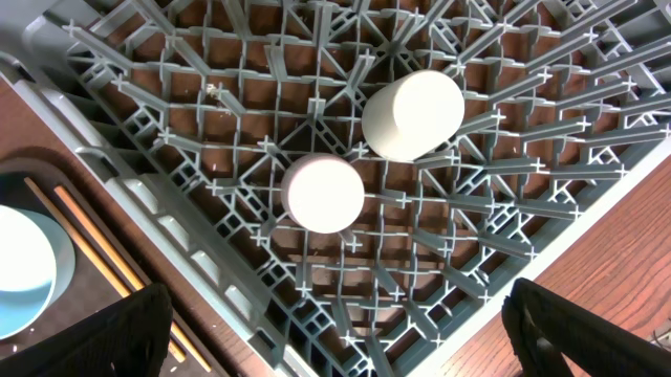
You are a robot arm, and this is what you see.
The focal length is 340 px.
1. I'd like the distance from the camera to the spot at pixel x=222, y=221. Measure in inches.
13.3
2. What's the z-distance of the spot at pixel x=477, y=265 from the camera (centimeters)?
36.2
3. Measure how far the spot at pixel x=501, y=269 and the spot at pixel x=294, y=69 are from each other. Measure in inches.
12.1
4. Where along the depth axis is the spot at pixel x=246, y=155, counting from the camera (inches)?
13.5
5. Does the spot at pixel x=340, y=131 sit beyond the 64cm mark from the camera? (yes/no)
No.
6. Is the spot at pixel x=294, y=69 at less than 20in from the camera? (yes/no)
Yes.
